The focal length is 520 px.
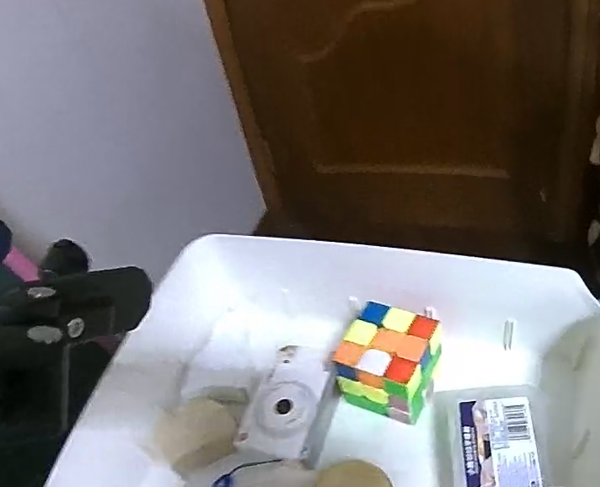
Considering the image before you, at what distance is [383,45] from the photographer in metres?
1.17

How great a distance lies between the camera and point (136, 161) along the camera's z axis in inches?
41.62

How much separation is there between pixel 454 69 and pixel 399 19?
0.578ft

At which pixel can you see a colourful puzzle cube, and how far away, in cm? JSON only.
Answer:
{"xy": [388, 370], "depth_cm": 30.6}

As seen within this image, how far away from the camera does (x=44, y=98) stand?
80.9 cm

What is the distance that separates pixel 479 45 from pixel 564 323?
3.110ft

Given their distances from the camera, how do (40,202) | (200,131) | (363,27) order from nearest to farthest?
(40,202) → (363,27) → (200,131)

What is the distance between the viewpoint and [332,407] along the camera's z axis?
35.0 cm

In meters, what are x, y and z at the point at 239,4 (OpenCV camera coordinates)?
(-0.173, -0.603, 1.207)

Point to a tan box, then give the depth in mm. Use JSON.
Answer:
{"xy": [199, 432], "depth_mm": 346}

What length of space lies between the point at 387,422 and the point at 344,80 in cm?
107.6

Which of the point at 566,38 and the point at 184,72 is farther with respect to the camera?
the point at 184,72

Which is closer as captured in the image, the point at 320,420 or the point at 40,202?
the point at 320,420

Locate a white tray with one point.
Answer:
(597,442)

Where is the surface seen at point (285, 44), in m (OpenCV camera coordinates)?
(-0.055, -0.505, 1.251)

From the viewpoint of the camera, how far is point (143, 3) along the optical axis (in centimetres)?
100.7

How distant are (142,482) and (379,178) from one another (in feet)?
3.91

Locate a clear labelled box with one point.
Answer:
(500,450)

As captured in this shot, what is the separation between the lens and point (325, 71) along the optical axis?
4.155 ft

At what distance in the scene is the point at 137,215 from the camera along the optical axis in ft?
3.52

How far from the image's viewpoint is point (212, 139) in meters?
1.32
